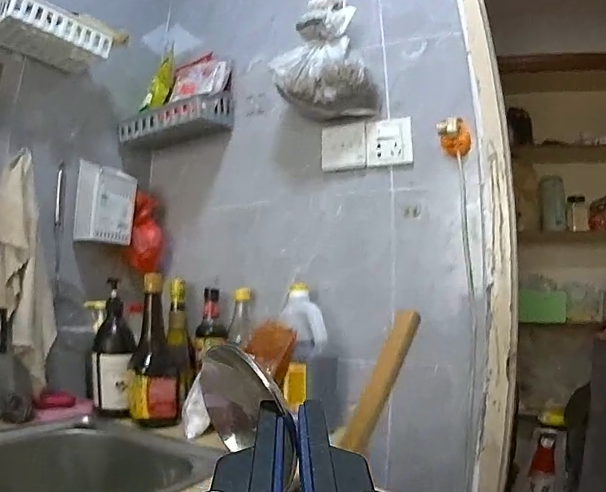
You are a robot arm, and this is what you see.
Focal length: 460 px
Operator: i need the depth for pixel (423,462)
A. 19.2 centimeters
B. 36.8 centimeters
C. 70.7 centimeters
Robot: C
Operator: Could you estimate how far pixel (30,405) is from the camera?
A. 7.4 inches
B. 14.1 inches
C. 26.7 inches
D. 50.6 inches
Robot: C
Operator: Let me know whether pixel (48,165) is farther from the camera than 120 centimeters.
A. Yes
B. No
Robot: B
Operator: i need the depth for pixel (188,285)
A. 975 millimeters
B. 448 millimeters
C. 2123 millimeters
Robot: A
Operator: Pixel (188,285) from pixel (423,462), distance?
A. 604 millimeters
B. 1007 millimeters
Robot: A
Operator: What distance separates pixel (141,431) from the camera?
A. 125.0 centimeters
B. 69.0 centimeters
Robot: B
